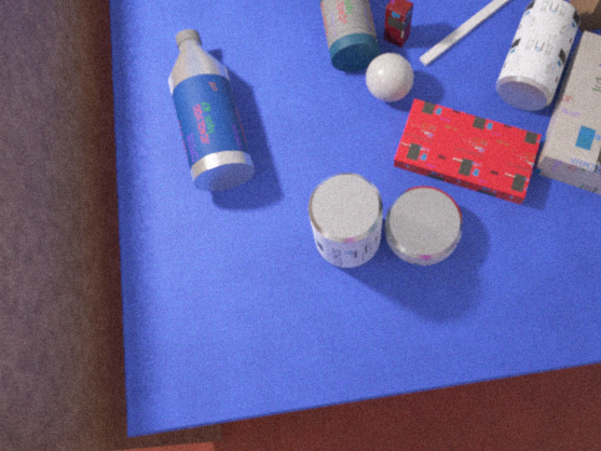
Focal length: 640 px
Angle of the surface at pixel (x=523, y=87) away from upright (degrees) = 1
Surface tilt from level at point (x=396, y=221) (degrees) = 0
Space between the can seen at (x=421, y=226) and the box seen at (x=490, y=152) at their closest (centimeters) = 2
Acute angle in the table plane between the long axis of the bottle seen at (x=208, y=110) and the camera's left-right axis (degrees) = 74
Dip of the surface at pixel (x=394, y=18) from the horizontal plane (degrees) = 90
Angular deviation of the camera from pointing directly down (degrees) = 18
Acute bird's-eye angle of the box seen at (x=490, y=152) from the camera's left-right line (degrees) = 20
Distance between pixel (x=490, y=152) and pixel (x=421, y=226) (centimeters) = 12
